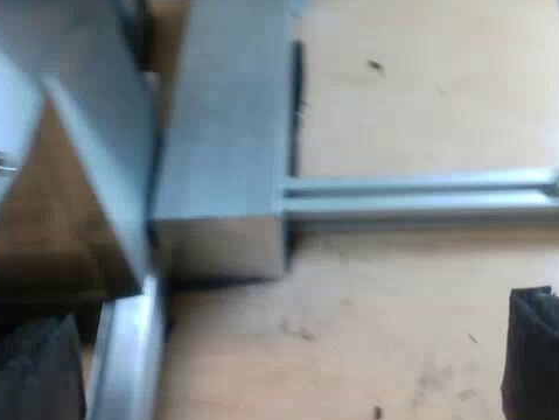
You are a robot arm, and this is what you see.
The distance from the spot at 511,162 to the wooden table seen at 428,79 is 103 mm.
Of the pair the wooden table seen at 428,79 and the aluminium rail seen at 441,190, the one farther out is the wooden table.
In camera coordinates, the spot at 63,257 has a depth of 397 mm.
